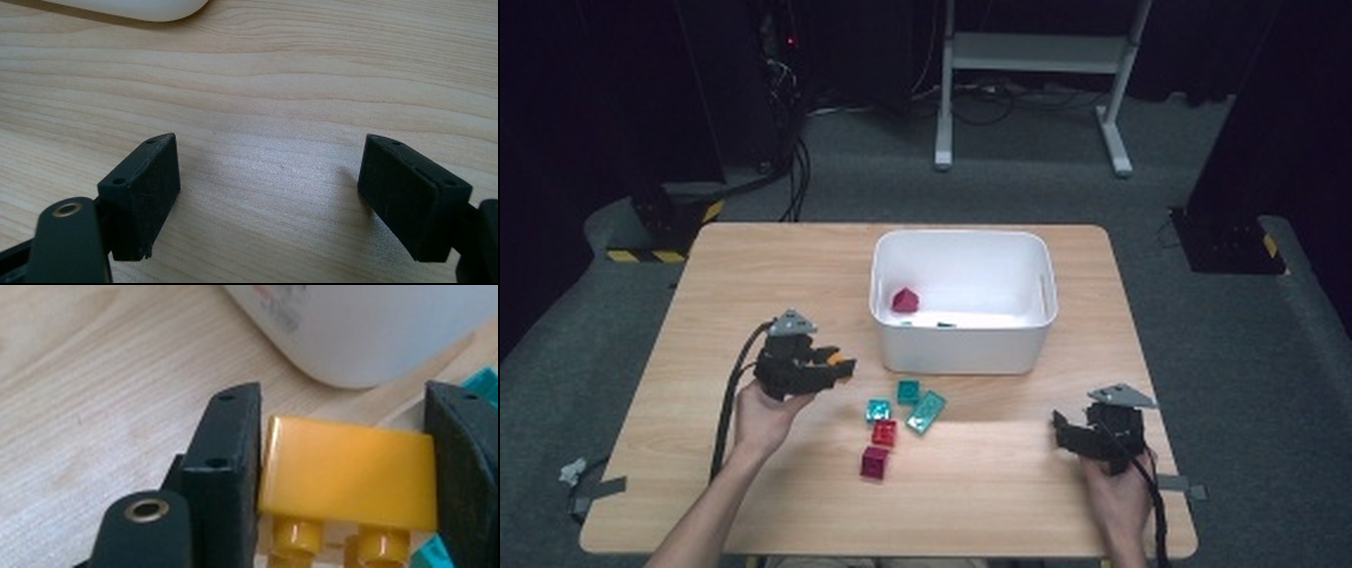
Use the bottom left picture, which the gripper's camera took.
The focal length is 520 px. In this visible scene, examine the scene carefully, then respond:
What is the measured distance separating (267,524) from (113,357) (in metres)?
0.14

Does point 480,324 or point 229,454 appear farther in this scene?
point 480,324

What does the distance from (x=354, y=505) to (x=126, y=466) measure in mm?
114

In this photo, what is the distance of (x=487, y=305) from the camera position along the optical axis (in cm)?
19.7

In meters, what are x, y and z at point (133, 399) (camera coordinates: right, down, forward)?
(-0.043, -0.010, 0.200)

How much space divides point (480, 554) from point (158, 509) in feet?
0.16

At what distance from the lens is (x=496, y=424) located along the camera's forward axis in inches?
3.28

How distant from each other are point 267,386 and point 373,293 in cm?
7.2

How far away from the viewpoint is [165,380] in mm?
205

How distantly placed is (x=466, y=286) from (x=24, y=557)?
164 millimetres

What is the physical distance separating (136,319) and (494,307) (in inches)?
5.97

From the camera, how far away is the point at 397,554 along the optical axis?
0.09 metres

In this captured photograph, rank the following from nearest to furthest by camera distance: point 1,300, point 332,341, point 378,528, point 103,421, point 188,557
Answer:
point 188,557 < point 378,528 < point 332,341 < point 103,421 < point 1,300

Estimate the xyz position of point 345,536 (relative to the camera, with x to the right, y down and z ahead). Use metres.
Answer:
(0.018, 0.020, 0.095)

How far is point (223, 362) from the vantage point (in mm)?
211

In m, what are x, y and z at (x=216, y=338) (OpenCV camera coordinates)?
(-0.013, -0.037, 0.216)

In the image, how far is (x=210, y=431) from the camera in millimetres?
87

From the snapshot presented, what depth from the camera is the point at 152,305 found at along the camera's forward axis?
22.1cm

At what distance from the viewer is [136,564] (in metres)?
0.06

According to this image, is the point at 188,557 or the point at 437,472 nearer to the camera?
the point at 188,557

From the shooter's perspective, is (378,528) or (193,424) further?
(193,424)

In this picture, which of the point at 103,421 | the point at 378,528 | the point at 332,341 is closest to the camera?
the point at 378,528

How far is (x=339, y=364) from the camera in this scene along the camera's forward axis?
0.18m
